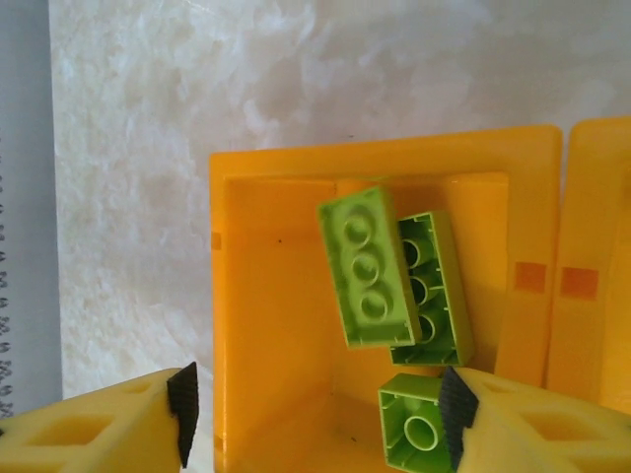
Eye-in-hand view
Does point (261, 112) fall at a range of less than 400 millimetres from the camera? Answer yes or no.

yes

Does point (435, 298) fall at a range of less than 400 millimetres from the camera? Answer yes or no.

yes

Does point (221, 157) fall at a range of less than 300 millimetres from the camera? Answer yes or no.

yes

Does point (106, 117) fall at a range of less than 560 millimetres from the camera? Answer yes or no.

yes

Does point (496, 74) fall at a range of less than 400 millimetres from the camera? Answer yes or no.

yes

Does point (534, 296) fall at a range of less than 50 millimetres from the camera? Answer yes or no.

no

